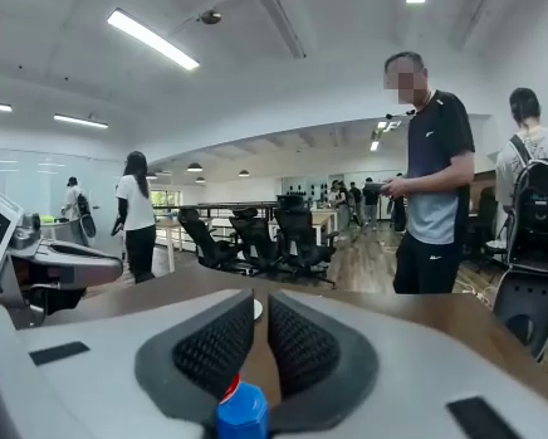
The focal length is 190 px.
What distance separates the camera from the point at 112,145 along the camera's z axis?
413.5 centimetres

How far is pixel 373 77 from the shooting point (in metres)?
2.065

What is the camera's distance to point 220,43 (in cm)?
213.0

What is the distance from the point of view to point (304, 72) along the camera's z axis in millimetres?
2424

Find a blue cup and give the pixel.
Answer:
(238, 429)

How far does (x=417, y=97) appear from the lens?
0.679 meters

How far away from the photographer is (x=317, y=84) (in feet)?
7.857

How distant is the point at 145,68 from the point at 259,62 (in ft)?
7.035

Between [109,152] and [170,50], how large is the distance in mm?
4239

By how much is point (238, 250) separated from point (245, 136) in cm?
189.7

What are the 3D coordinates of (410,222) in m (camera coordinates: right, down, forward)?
(0.717, 0.027, 0.888)

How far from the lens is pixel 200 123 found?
3.333m

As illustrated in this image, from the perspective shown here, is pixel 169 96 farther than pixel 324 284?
Yes

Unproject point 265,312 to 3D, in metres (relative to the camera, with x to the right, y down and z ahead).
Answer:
(-0.022, 0.273, 0.535)

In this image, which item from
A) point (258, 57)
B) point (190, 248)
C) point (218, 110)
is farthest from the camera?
point (190, 248)

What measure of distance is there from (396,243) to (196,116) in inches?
199.77

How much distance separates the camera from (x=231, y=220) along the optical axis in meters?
2.169

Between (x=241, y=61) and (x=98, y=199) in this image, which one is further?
(x=98, y=199)
